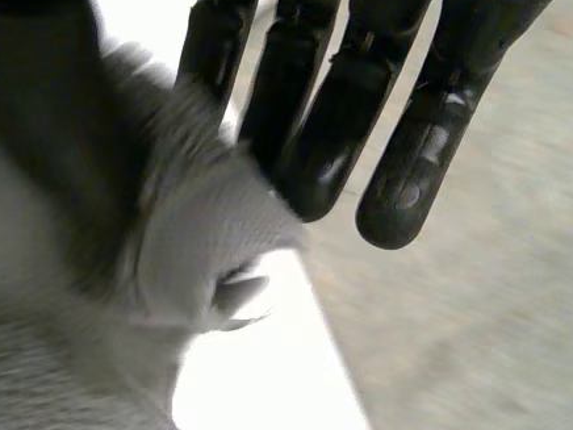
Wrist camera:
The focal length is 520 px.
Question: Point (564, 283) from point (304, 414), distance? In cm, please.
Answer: 30.3 cm

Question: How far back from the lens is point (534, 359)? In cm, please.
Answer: 54.6 cm

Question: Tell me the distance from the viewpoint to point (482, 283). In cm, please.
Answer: 59.0 cm

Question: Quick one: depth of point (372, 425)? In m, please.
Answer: 0.588 m

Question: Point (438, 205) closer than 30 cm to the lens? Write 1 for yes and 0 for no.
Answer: 0

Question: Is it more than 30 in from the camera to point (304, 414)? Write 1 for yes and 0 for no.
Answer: 0

